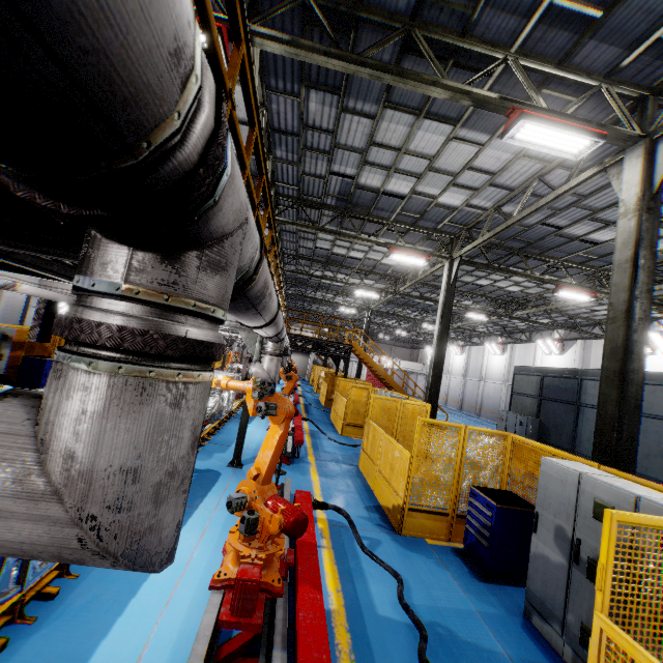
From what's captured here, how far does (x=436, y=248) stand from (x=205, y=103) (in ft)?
53.1

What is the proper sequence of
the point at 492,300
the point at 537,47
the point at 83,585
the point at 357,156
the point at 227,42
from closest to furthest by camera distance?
the point at 83,585 → the point at 227,42 → the point at 537,47 → the point at 357,156 → the point at 492,300

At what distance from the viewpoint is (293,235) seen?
1744cm

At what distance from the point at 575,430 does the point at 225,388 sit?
45.5 feet

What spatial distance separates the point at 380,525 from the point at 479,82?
30.2 feet

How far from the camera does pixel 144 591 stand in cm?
387

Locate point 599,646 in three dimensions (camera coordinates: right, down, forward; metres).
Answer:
(1.98, 2.33, 2.45)

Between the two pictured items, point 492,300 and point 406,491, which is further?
point 492,300

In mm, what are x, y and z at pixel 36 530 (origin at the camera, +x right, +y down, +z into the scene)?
(-799, 541, 899)

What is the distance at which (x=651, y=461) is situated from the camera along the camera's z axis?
1009 cm

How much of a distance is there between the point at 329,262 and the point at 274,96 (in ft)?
42.2

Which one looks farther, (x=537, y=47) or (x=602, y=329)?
(x=602, y=329)

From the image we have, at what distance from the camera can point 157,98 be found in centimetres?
54

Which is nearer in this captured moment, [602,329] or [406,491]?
[406,491]

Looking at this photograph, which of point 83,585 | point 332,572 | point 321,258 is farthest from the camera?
point 321,258

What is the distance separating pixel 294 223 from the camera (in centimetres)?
1310

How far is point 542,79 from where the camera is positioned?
6.49 metres

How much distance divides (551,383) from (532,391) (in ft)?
3.77

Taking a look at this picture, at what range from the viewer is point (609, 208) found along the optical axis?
33.1ft

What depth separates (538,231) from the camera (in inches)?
488

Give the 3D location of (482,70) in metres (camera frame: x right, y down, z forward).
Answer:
(2.68, -4.64, 5.90)

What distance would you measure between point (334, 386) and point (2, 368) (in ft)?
52.8

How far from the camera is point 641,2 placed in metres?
5.02
